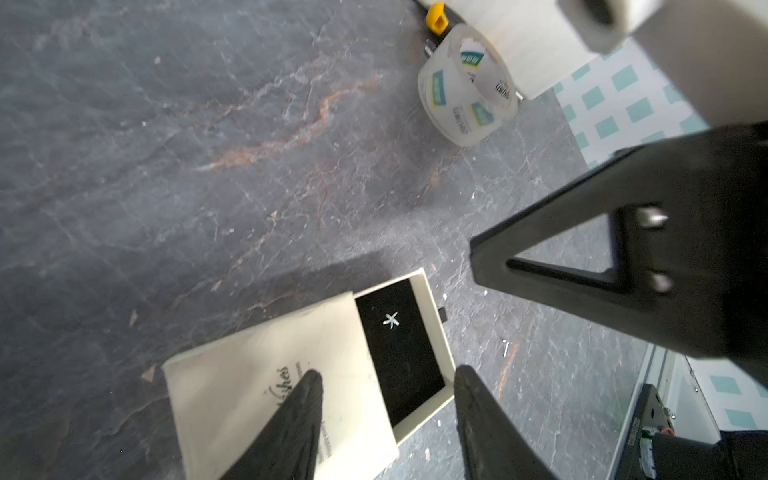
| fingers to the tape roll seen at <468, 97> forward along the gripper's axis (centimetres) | 21.9 |
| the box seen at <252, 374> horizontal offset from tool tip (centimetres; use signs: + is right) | -5.5 |
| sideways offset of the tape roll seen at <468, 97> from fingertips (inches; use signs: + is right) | +3.0 |
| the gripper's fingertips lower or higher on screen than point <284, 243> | lower |
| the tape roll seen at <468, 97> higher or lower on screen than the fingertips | higher |
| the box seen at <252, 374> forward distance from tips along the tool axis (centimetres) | 1.1 |
